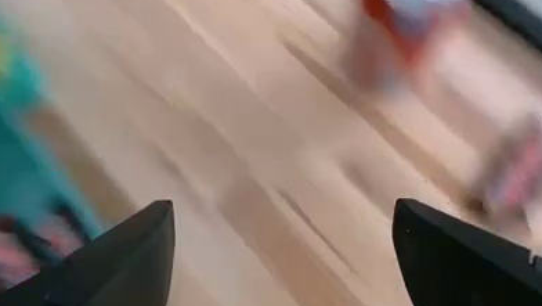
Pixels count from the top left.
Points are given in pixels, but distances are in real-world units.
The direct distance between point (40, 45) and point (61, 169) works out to 4.8 in.
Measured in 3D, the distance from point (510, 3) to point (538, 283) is 14.5 in.
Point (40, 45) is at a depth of 15.5 in.
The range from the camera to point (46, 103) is 14.9 in.
